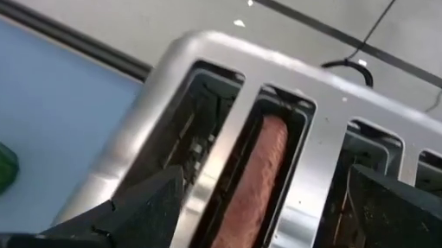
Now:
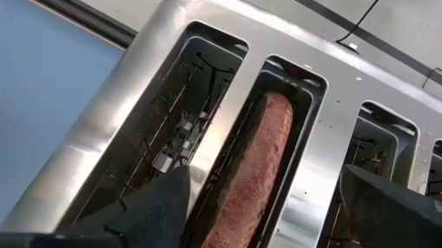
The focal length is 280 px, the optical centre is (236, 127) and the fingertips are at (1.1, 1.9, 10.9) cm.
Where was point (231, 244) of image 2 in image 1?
out of view
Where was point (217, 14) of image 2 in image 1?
[218, 51]
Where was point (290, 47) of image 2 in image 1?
[282, 75]
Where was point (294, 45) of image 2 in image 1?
[286, 73]
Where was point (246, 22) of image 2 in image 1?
[243, 56]
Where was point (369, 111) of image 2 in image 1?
[358, 127]
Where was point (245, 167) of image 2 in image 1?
[244, 181]
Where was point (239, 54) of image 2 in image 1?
[238, 83]
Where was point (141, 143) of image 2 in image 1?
[156, 166]
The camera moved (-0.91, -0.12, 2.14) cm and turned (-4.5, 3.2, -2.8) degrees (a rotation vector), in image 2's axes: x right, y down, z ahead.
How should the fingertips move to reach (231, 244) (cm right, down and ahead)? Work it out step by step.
Same point in image 1: out of view, so can't triangulate
Estimated depth ≈ 11.9 cm
Right of the camera = (x − centre x) × depth ÷ focal length = (231 − 236) × 11.9 ÷ 280 = -0.2 cm
Down from the camera = (y − centre y) × depth ÷ focal length = (244 − 127) × 11.9 ÷ 280 = 5.0 cm
Offset = (right, down, depth) − fingertips = (-0.2, 5.0, 11.9) − (1.1, 1.9, 10.9) = (-1.3, 3.1, 1.0) cm
Between the fingers? no
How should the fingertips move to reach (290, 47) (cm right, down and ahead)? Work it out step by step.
Same point in image 1: (282, 75)
Lens distortion: small
Without the rotation = (282, 75) rotated by (4.5, -3.2, 2.8) degrees = (270, 54)
Parallax in x = 270 − 290 = -20 px
Pixels from centre = 270 − 236 = 34 px
Depth = (focal length × move right − pixels from centre × move ahead) ÷ parallax = (280 × (-0.91) − 34 × 2.14) ÷ (-20) = (-254.8 − 72.76) ÷ (-20) = -327.56 ÷ (-20) = 16.4 cm
Right of the camera = (x − centre x) × depth ÷ focal length = (290 − 236) × 16.4 ÷ 280 = 3.2 cm
Down from the camera = (y − centre y) × depth ÷ focal length = (47 − 127) × 16.4 ÷ 280 = -4.7 cm
Offset = (right, down, depth) − fingertips = (3.2, -4.7, 16.4) − (1.1, 1.9, 10.9) = (2.1, -6.6, 5.5) cm
Between the fingers? no
